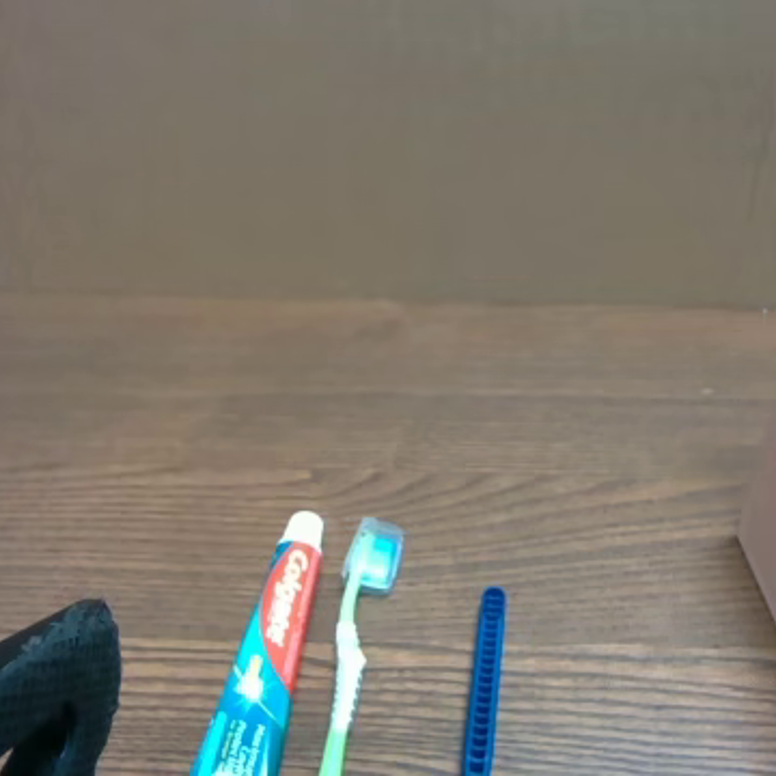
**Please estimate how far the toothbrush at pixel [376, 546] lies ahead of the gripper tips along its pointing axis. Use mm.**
roughly 196 millimetres

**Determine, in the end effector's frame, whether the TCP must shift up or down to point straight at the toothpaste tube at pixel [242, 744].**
down

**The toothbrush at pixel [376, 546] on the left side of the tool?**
yes

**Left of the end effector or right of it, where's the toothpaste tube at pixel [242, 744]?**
left

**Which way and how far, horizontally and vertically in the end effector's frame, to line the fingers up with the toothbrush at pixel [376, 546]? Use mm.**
43 millimetres left, 141 millimetres down

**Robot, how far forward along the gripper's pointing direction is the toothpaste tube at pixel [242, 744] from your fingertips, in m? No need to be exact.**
roughly 0.09 metres

